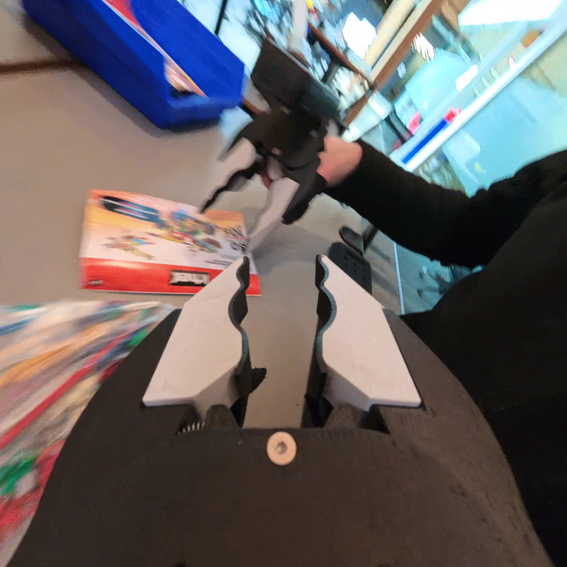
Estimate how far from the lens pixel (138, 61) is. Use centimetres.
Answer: ~32.9 centimetres
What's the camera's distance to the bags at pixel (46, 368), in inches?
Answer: ~6.2 inches
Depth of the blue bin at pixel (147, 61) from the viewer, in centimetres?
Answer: ~32.3 centimetres
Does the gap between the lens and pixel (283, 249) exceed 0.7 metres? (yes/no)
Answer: no
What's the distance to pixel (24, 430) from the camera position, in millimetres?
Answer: ~142 millimetres
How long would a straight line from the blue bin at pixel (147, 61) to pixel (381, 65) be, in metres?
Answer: ~3.962 metres
